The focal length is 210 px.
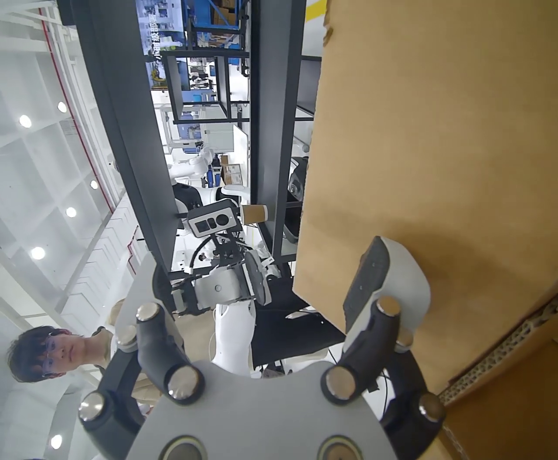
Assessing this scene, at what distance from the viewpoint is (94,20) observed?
290mm

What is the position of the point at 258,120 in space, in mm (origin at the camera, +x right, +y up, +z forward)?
(-45, 338, 644)

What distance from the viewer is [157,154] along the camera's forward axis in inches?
23.42

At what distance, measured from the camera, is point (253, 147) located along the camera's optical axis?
28.24 inches

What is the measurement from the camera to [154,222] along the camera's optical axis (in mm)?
514

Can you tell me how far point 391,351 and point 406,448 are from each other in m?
0.025

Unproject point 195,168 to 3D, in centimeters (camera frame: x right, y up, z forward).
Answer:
(-48.6, 38.2, 130.7)

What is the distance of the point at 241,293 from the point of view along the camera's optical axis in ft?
0.832

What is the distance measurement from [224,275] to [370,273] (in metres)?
0.203

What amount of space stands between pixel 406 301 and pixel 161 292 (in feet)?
0.326

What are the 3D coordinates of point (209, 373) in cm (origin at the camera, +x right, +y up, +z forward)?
(-1.8, -4.2, 6.1)

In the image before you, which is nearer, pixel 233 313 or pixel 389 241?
pixel 389 241

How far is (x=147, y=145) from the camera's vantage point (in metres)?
0.517

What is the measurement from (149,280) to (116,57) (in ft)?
1.678

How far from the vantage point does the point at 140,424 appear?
6.1 cm

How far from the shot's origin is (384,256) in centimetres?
8.4

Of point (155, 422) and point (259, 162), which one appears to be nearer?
point (155, 422)

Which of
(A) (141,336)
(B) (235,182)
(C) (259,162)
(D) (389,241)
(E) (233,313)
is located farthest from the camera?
(B) (235,182)

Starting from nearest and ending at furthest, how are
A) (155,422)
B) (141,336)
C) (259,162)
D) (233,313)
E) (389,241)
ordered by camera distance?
(155,422) → (141,336) → (389,241) → (233,313) → (259,162)

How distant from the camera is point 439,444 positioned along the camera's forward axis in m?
0.108

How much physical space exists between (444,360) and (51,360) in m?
1.020

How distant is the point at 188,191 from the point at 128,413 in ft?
4.271

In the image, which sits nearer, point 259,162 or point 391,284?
point 391,284
